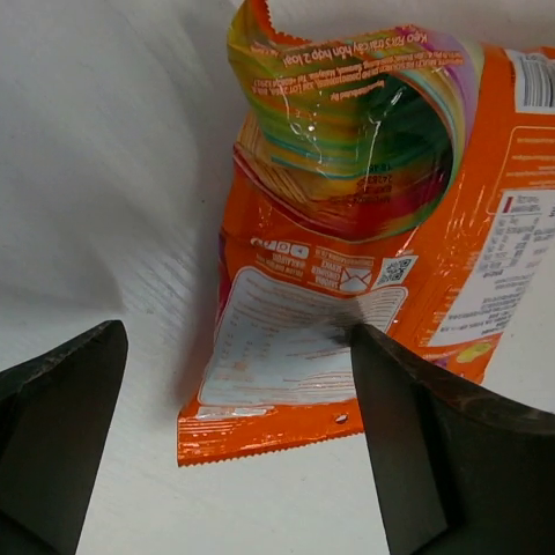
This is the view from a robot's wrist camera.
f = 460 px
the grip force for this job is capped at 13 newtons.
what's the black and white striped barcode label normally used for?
scanning the product at checkout
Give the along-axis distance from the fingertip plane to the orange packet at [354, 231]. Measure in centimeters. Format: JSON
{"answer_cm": 1.0}
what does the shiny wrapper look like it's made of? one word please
plastic
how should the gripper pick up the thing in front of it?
close the jaws gently around it so the wrapper doesn't tear and the contents don't get crushed.
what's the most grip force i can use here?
you can use up to 13 newtons of grip force.
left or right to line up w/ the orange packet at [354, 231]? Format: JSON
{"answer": "right"}
